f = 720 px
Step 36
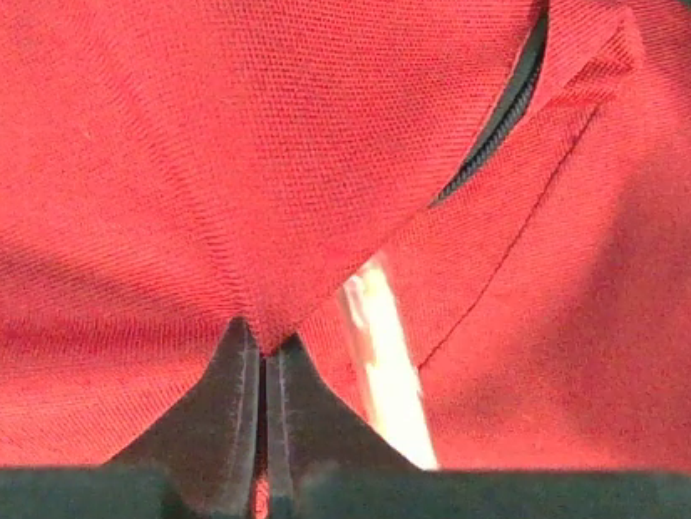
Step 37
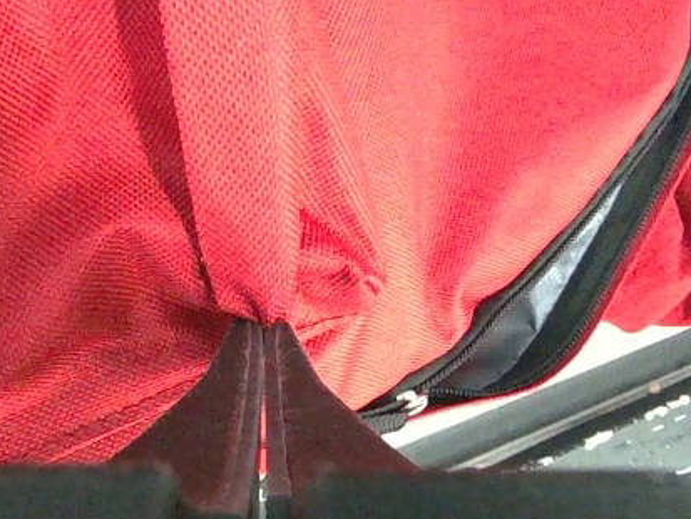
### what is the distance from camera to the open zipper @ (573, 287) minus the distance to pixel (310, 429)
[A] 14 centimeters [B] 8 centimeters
A

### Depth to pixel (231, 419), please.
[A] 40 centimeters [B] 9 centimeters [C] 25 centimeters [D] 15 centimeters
B

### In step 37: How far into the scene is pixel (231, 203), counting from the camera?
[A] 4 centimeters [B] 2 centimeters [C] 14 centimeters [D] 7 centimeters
C

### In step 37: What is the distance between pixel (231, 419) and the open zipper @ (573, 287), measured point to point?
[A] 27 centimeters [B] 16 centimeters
B

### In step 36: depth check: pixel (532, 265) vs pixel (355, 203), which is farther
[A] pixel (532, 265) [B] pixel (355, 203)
A

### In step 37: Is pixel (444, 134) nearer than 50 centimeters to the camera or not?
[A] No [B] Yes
B

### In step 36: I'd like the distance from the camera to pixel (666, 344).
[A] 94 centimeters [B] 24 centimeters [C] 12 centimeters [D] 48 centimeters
B

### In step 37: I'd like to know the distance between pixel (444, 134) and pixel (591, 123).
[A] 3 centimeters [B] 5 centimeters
B

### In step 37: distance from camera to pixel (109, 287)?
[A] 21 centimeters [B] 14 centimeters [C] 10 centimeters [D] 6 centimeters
B

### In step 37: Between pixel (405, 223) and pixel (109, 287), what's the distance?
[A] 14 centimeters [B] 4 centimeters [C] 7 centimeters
C

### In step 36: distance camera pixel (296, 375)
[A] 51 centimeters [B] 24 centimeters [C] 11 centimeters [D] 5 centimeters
C

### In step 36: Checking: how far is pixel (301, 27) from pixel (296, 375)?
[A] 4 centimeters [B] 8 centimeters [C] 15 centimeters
B

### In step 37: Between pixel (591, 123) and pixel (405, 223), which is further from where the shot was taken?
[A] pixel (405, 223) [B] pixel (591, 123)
B

